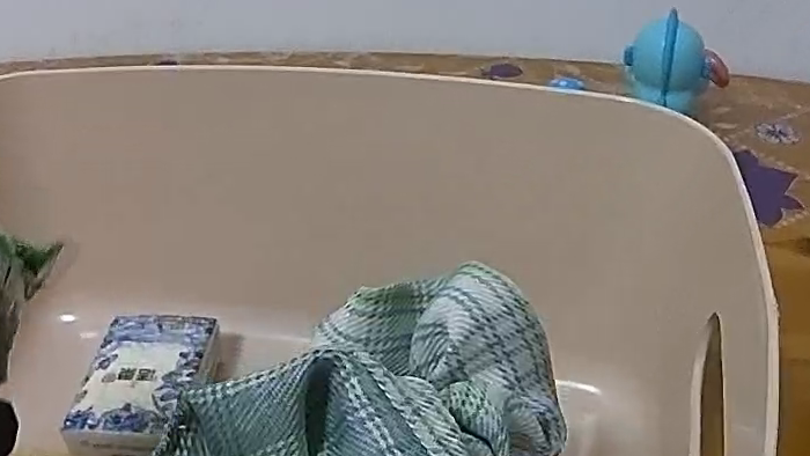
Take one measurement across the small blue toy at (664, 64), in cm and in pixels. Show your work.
Physical size ~ 4.9 cm
Edges: (638, 34), (694, 97)
Size in pixels = sqrt((694 - 638)**2 + (97 - 34)**2) = 84 px
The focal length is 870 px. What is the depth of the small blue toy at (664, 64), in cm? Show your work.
Depth = focal length * physical size / size in pixels = 870 * 4.9 / 84 = 50.8 cm
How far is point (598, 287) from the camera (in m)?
0.300
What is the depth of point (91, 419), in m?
0.283
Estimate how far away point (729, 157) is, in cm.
23.4
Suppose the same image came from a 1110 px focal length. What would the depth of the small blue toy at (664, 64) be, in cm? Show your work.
Depth = focal length * physical size / size in pixels = 1110 * 4.9 / 84 = 64.8 cm
